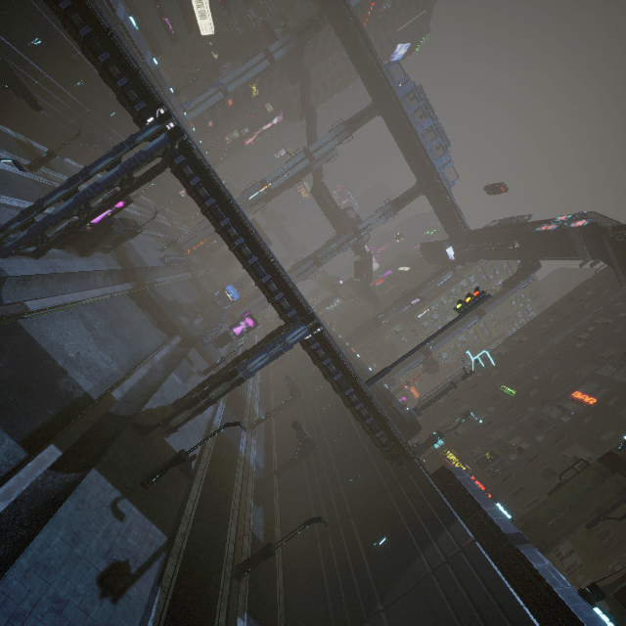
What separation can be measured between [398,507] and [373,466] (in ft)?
13.6

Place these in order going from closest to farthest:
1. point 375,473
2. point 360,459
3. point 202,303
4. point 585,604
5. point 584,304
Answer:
point 585,604
point 375,473
point 360,459
point 584,304
point 202,303

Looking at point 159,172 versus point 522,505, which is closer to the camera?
point 159,172

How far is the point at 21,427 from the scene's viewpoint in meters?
13.4

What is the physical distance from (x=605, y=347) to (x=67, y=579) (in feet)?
156

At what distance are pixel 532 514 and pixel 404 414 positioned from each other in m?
10.9

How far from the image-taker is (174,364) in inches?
1088

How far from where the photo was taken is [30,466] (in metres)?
12.0

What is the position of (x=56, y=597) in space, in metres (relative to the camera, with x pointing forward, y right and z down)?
(9.90, -8.12, 8.99)

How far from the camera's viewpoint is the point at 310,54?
71812 millimetres

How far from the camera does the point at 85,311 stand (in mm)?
22406

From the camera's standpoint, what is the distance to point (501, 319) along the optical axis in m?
75.9

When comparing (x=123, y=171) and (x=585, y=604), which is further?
(x=123, y=171)

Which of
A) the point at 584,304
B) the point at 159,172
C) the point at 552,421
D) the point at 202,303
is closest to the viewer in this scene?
the point at 159,172

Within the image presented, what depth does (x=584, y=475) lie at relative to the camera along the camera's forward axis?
64.0 ft

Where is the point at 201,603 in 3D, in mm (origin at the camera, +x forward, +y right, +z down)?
(14359, -5093, 13350)

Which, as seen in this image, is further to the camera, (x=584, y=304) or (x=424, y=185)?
(x=424, y=185)

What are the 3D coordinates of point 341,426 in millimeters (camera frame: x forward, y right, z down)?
(31672, 2920, 11531)

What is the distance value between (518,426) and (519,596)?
2085cm

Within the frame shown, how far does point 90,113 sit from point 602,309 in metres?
60.2

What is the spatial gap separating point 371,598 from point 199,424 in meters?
15.4

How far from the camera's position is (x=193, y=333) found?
38125mm

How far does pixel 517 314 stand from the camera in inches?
3024
